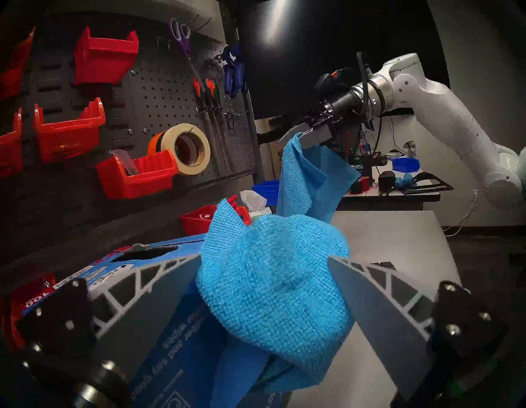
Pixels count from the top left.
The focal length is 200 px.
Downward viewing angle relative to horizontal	15 deg
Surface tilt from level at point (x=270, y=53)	89 deg
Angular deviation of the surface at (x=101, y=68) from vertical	88 deg
